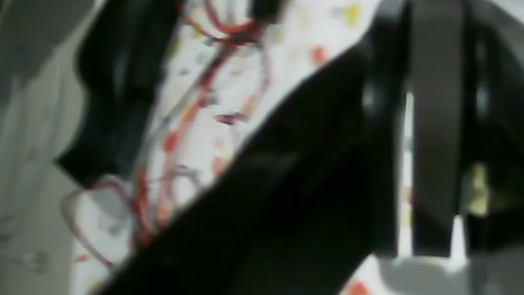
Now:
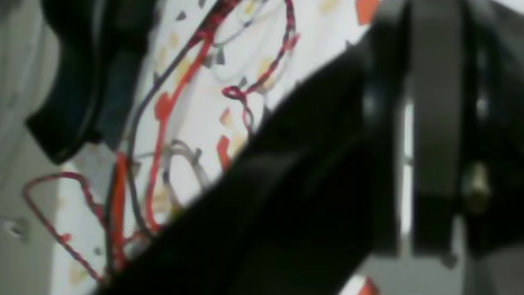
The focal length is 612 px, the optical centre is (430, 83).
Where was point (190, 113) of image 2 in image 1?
[191, 143]
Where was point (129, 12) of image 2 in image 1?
[143, 71]
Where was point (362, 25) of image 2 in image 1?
[313, 66]
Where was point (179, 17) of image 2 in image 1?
[182, 72]
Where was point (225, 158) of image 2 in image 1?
[218, 170]
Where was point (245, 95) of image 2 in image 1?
[234, 123]
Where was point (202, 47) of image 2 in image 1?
[200, 93]
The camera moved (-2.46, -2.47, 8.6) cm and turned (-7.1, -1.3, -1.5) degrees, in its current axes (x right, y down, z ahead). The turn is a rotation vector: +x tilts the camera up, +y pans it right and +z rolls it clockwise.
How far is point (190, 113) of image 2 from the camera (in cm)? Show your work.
Same point in image 1: (191, 143)
Lens distortion: small
With the camera's turn undone = (191, 143) rotated by (7.1, 1.3, 1.5) degrees = (207, 61)
Parallax in y = 61 - 113 = -52 px
Pixels from centre = 61 - 83 = -22 px
Depth = (focal length * move down - pixels from centre * move ahead) / parallax = (612 * (-2.47) - (-22) * 8.6) / (-52) = (-1511.64 - (-189.2)) / (-52) = -1322.44 / (-52) = 25.4 cm
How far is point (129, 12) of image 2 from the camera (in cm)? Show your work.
Same point in image 1: (143, 71)
Lens distortion: small
With the camera's turn undone = (143, 71) rotated by (7.1, 1.3, 1.5) degrees = (158, -12)
Parallax in x = 158 - 129 = 29 px
Pixels from centre = 158 - 430 = -272 px
Depth = (focal length * move right - pixels from centre * move ahead) / parallax = (612 * (-2.46) - (-272) * 8.6) / 29 = (-1505.52 - (-2339.2)) / 29 = 833.68 / 29 = 28.7 cm
